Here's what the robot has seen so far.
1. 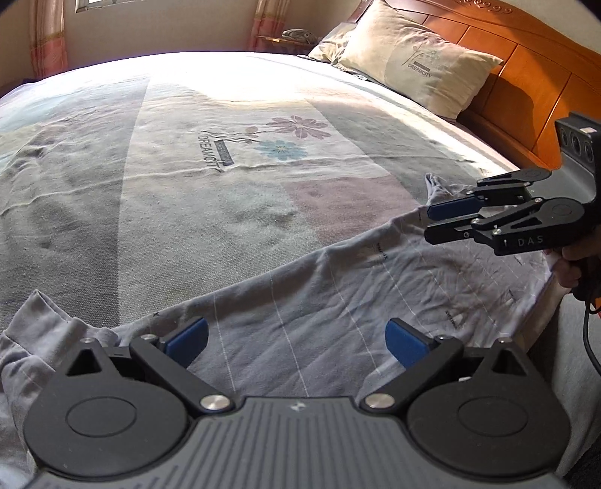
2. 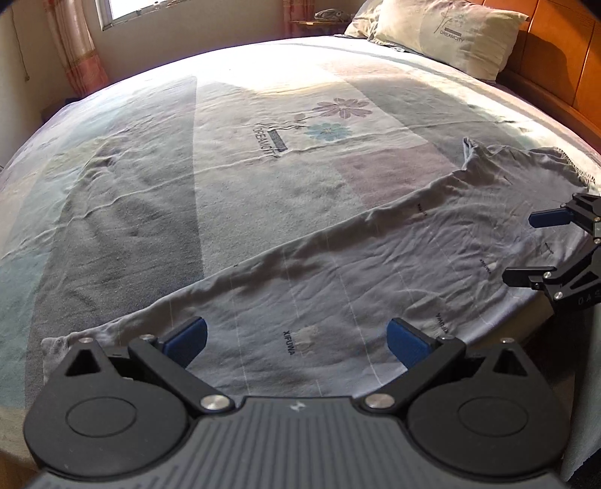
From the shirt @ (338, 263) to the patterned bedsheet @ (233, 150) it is 9.5 inches.
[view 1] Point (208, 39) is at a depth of 68.8 inches.
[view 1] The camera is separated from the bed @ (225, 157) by 12.6 inches.
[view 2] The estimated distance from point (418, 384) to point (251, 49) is 52.6 inches.
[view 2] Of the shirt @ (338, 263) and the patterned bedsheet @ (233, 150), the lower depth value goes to the shirt.
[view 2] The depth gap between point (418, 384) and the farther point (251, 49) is 36.3 inches.
